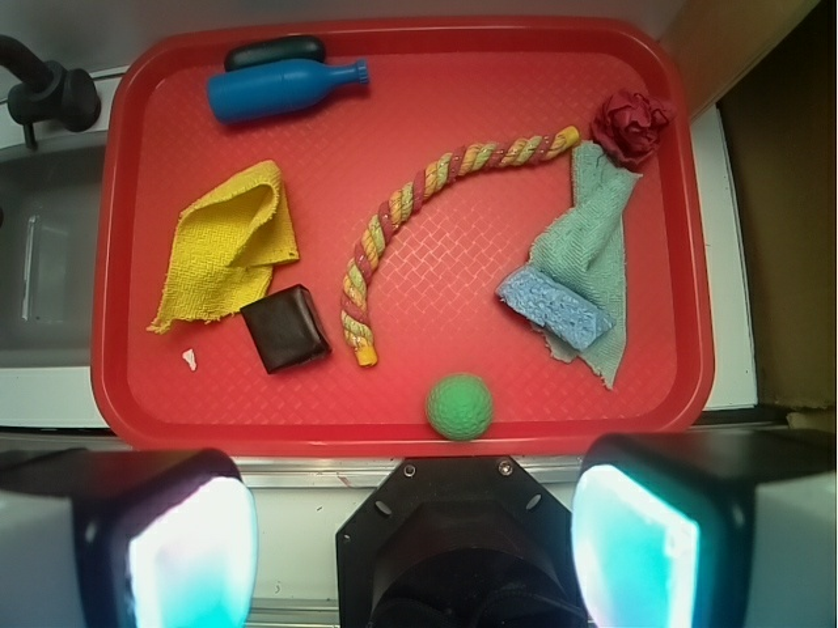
will need to grip the dimpled mint-green ball, how wide is it
Answer in cm.
Around 3.9 cm, I'd say.

Say how far the red plastic tray seen at (132, 196) is from the dimpled mint-green ball seen at (458, 407). Answer in cm.
About 26.8 cm apart.

Compare the depth of the dimpled mint-green ball and the red plastic tray; which is closer to the camera?
The dimpled mint-green ball is closer.

